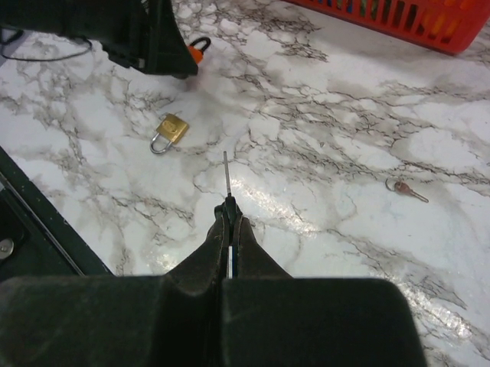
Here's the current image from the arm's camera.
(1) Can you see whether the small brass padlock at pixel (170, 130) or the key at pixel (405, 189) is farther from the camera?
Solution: The small brass padlock lies farther out.
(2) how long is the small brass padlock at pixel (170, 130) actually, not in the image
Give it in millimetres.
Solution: Somewhere around 58 mm.
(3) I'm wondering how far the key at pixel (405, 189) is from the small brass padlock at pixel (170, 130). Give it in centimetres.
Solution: Roughly 29.1 cm.
